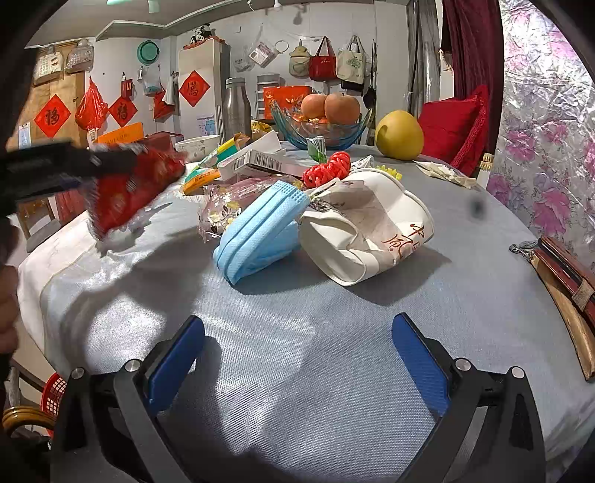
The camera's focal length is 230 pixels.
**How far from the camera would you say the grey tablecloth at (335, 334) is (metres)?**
0.112 m.

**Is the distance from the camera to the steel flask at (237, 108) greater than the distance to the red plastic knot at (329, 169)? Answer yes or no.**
Yes.

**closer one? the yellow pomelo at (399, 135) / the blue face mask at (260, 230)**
The blue face mask.

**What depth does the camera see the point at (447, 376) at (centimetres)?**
5.7 cm.

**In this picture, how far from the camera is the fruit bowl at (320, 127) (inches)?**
17.5 in.

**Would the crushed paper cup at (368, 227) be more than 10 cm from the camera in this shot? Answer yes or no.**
Yes.

